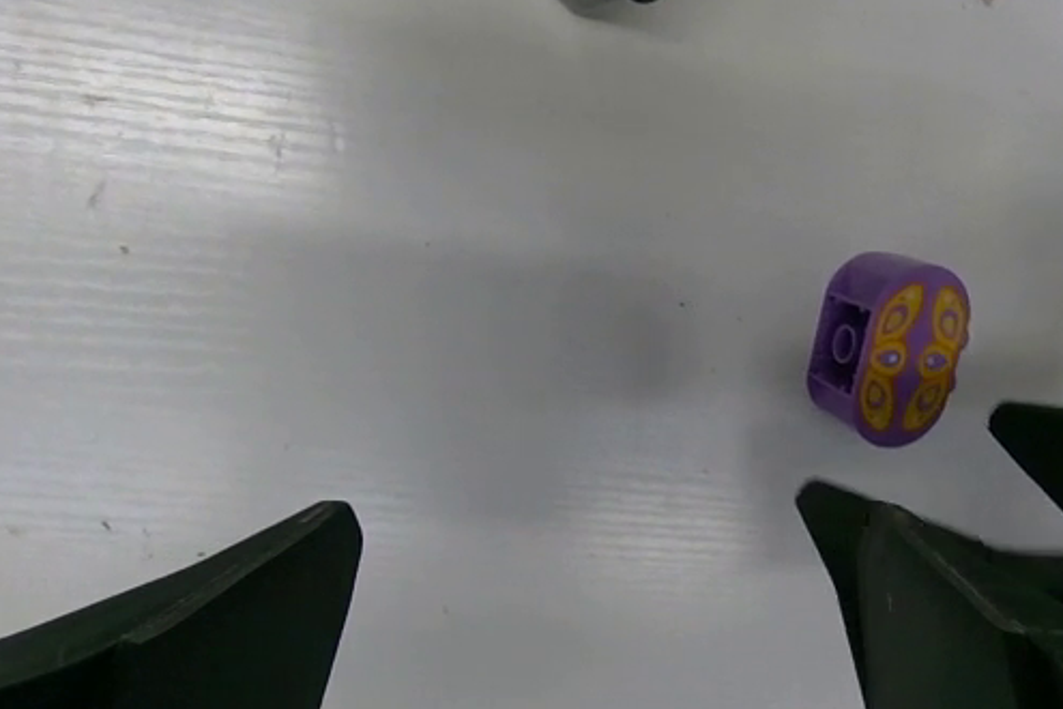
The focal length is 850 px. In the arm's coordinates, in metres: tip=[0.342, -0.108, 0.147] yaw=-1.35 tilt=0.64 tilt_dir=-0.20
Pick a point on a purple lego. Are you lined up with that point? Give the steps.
Purple lego: pixel (894, 316)
Going straight down, the gripper lands at: (478, 360)
Offset right in the image ≈ 0.131 m
Offset up in the image ≈ 0.014 m
Image right, in the arm's axes = (cos(yaw), sin(yaw)) = (cos(-1.35), sin(-1.35)) = (0.219, -0.976)
Image up, in the arm's axes = (-sin(yaw), cos(yaw)) = (0.976, 0.219)
Move = offset right × image right + offset up × image up = 0.131 × (0.219, -0.976) + 0.014 × (0.976, 0.219) = (0.042, -0.125) m
New position = tip + move = (0.342, -0.108) + (0.042, -0.125) = (0.384, -0.233) m
Distance to move = √(0.042² + (-0.125)²) = 0.132 m
Lined up (within 0.02 m)? 0.132 ≥ 0.02, so no
